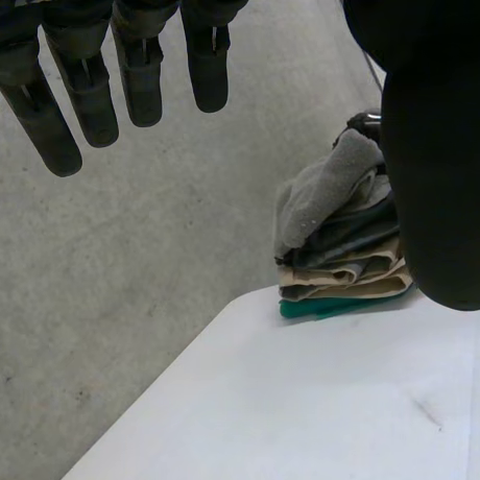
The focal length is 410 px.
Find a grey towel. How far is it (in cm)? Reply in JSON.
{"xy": [325, 185], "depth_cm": 53.5}
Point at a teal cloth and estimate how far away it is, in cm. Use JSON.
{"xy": [327, 308], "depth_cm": 63.9}
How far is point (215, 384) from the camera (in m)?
0.623
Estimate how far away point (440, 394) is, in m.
0.373
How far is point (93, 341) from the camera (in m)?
0.705
